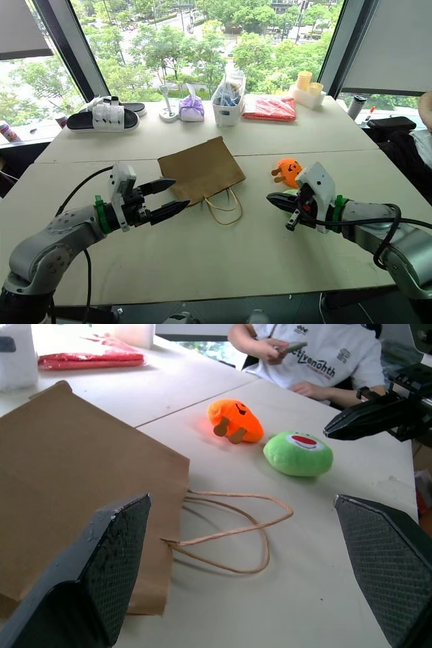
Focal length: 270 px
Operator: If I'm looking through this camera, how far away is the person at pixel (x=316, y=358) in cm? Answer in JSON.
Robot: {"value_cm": 91.3}
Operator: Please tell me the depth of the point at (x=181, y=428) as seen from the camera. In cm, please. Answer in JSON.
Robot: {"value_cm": 39.4}
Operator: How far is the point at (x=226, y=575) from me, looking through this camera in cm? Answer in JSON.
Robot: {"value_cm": 21.5}
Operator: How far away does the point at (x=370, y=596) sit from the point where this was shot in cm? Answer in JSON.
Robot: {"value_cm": 7.9}
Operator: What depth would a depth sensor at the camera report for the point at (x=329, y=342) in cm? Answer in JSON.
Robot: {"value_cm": 89.7}
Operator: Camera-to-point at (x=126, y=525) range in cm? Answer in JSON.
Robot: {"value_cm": 7.9}
